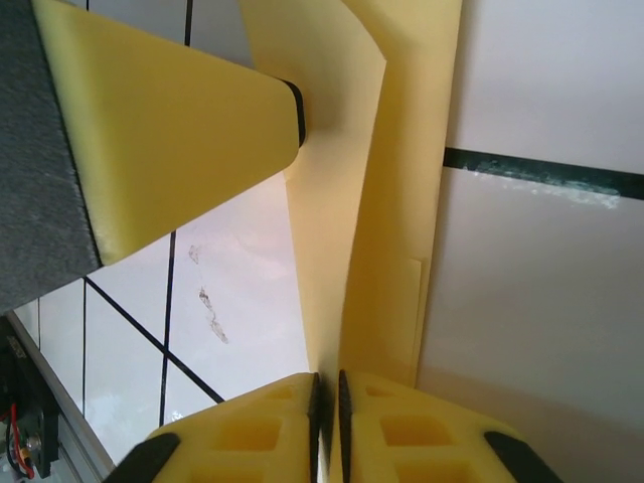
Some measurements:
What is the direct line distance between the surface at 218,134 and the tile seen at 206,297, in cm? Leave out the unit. 9.5
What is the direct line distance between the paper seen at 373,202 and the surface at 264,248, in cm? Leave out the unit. 4.7
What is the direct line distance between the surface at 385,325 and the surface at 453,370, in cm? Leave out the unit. 1.8
